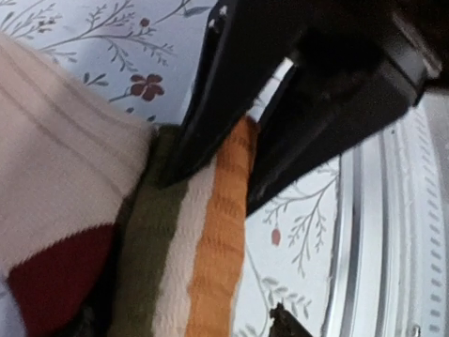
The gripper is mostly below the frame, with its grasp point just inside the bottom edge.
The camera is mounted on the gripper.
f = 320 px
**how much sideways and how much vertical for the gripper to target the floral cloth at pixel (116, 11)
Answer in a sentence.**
The gripper is lined up with the floral cloth at pixel (116, 11) once it moves 4.0 cm to the left and 9.4 cm up.

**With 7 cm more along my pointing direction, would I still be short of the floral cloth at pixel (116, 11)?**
Yes

